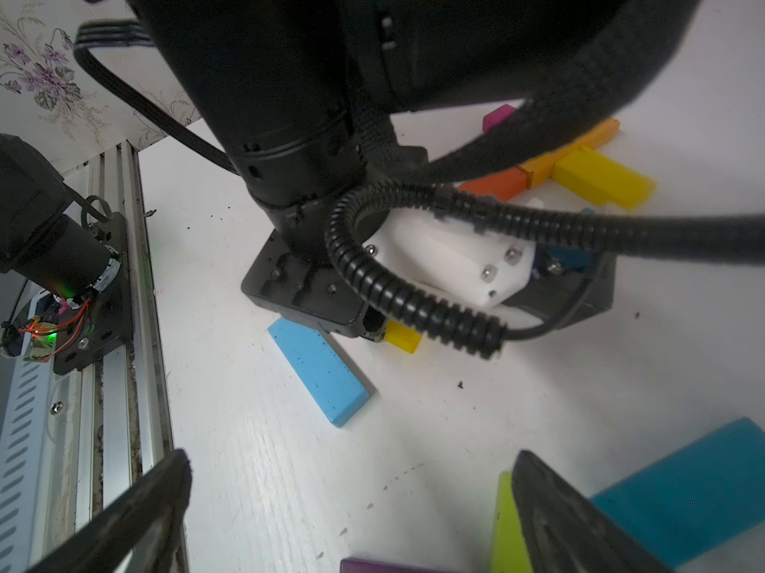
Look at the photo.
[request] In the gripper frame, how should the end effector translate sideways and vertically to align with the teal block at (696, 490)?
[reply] right by 16 cm, down by 5 cm
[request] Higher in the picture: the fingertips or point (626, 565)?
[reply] the fingertips
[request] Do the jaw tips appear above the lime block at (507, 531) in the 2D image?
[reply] yes
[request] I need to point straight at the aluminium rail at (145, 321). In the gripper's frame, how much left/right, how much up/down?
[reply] left by 19 cm, down by 8 cm
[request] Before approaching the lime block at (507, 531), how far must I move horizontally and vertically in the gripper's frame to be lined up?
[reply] right by 8 cm, down by 7 cm
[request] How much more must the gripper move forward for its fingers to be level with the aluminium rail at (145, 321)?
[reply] roughly 19 cm
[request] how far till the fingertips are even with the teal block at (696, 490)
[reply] roughly 3 cm
